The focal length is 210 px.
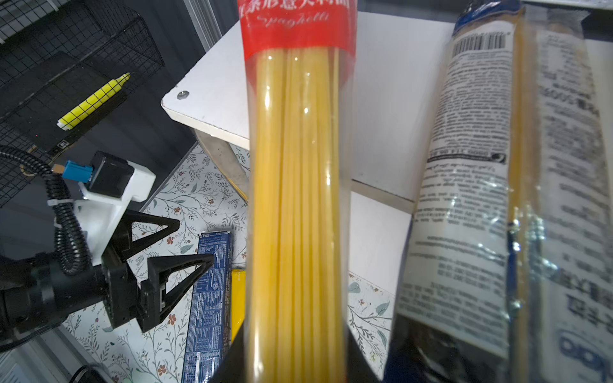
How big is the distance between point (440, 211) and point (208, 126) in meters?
0.186

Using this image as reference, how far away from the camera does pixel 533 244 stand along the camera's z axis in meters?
0.093

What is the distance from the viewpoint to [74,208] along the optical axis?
18.7cm

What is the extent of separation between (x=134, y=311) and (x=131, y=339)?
13.18 inches

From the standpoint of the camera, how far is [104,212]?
7.80 inches

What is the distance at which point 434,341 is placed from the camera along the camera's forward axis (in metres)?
0.085

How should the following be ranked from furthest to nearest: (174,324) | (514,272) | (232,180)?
(174,324) > (232,180) > (514,272)

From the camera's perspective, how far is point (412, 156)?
0.150m

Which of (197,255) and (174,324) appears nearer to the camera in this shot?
(197,255)

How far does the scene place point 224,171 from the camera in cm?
30.6

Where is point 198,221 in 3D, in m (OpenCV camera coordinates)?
(-0.243, 0.082, 0.539)

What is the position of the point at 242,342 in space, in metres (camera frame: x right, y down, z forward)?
(-0.016, 0.044, 0.064)

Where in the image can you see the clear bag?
(471, 185)

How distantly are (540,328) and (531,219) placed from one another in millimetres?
42

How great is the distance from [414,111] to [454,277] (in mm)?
121

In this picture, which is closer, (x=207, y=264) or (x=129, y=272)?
(x=129, y=272)

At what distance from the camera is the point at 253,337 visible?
2.01 inches

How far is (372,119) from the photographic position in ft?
0.558
